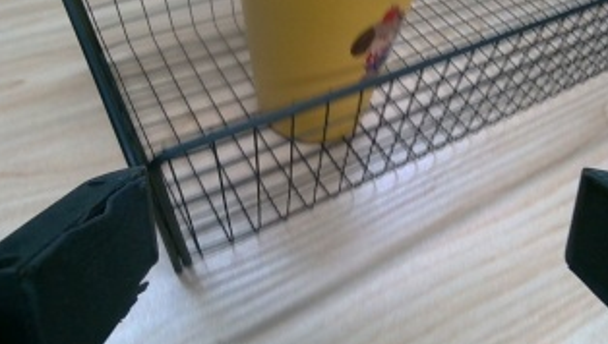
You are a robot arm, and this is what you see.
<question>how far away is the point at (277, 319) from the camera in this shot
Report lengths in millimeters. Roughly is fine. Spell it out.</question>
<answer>one hundred sixty-nine millimetres</answer>
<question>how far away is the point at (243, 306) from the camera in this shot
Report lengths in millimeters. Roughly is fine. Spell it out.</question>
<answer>one hundred seventy-one millimetres</answer>
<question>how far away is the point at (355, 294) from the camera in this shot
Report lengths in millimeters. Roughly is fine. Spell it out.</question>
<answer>one hundred seventy-six millimetres</answer>
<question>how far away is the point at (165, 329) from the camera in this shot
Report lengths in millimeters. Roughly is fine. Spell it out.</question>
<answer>one hundred sixty-four millimetres</answer>
